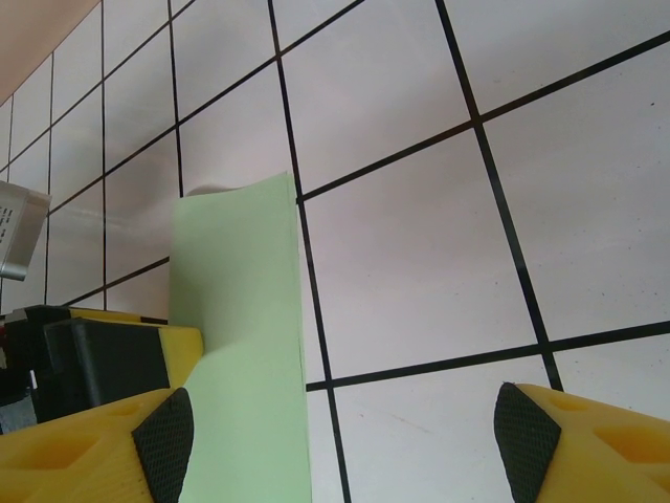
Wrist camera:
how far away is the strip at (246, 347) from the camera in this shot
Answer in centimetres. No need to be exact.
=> I'd say 24 cm.
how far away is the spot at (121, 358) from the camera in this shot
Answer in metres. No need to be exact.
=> 0.19 m from the camera.
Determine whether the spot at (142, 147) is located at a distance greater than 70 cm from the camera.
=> no
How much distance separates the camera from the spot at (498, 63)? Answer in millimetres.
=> I'd say 182 mm.
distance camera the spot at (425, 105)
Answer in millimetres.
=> Approximately 199 mm.
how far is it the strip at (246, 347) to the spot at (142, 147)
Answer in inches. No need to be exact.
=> Approximately 8 in.
